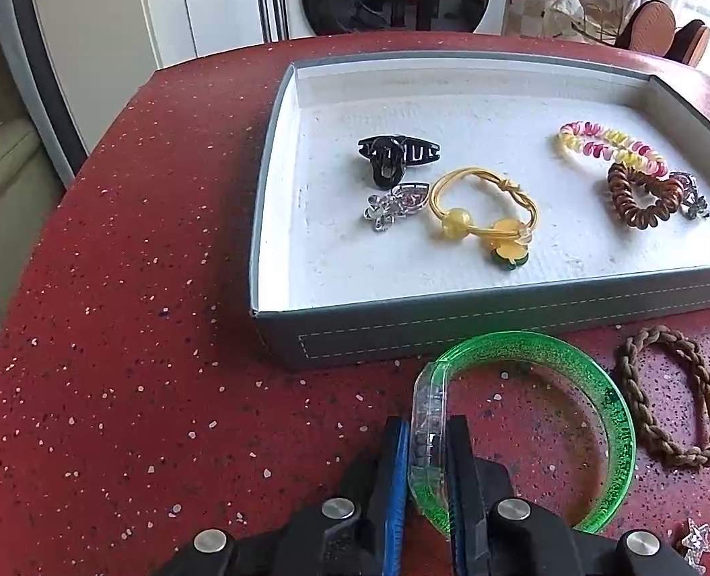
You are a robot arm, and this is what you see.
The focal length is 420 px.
What's the range from the camera to the grey tray near (491, 326)? I need it in cm. Just the number.
Answer: 13.2
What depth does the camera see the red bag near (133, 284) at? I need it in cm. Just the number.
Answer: Not visible
